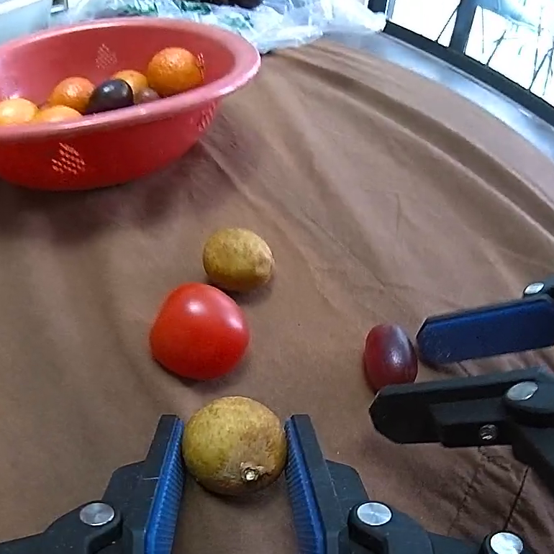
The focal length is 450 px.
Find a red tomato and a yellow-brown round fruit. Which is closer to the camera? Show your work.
Red tomato: at (199, 331), depth ≈ 14.2 cm
Yellow-brown round fruit: at (235, 446), depth ≈ 11.0 cm
Compare the depths: 11.0 < 14.2
Answer: yellow-brown round fruit
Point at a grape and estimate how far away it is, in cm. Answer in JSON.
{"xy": [388, 352], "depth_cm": 15.1}
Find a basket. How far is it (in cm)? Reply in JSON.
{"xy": [104, 158], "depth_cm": 19.4}
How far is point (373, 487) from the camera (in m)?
0.133
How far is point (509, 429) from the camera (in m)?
0.089
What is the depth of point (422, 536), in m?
0.069
